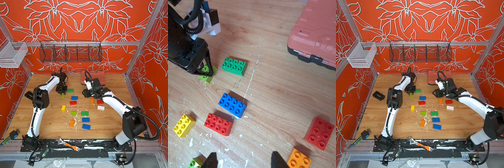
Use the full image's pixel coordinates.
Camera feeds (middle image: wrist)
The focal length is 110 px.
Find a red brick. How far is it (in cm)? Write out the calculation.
Location: (218, 124)
Edges: (206, 119), (230, 130)
Apparent size = sqrt((230 - 206)^2 + (130 - 119)^2) = 26 px
True size ≈ 6.5 cm
Distance = focal length * true size / apparent size = 110 * 6.5 / 26 = 27.5 cm
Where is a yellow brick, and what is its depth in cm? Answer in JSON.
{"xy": [184, 125], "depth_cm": 28.5}
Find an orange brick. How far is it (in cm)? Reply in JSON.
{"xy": [298, 163], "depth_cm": 19.8}
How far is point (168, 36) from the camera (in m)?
0.20
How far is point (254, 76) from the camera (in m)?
0.29
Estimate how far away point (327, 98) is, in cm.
23.2
